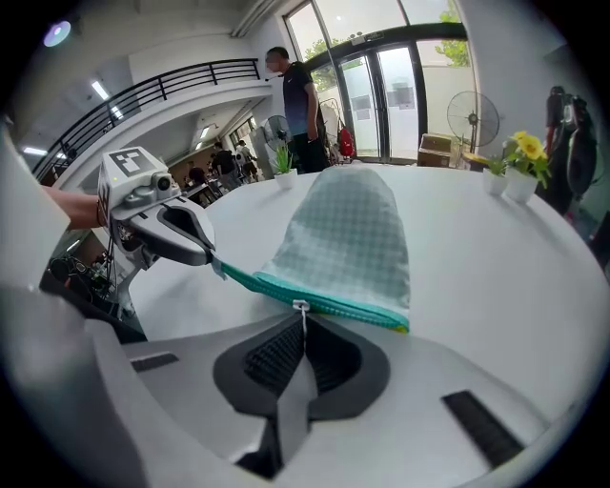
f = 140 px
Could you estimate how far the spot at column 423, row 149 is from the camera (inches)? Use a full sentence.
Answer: The estimated depth of the spot at column 423, row 149 from the camera is 62.9 inches.
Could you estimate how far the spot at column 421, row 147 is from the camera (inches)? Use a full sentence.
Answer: The estimated depth of the spot at column 421, row 147 from the camera is 65.7 inches.
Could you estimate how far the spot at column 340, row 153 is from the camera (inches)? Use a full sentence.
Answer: The estimated depth of the spot at column 340, row 153 from the camera is 112.6 inches.
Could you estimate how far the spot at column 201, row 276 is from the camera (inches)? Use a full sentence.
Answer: The estimated depth of the spot at column 201, row 276 from the camera is 7.8 inches.
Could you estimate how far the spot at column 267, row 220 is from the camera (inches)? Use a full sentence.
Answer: The estimated depth of the spot at column 267, row 220 from the camera is 11.2 inches.
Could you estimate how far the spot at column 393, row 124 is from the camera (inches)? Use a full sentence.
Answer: The estimated depth of the spot at column 393, row 124 from the camera is 81.1 inches.
